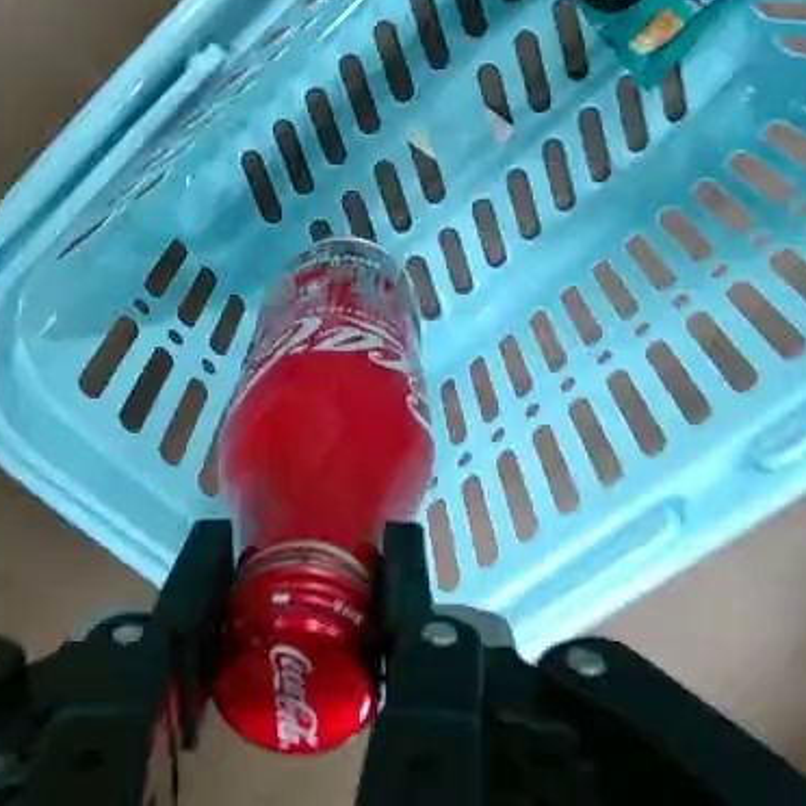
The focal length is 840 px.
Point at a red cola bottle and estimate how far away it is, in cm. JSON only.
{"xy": [323, 447], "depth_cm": 17.5}
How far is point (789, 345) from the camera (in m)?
0.272
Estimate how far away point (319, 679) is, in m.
0.132
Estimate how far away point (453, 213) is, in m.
0.409
